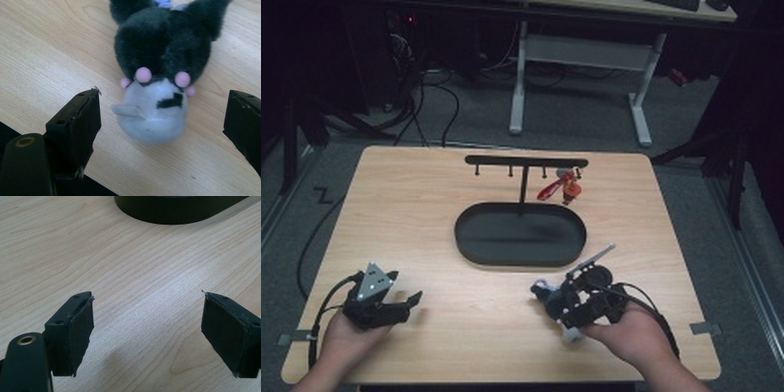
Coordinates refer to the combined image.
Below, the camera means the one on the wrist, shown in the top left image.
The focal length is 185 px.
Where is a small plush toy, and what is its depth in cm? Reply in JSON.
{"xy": [156, 72], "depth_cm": 12.3}
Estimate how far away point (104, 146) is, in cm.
17.5
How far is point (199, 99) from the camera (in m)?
0.17
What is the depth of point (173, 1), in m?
0.16
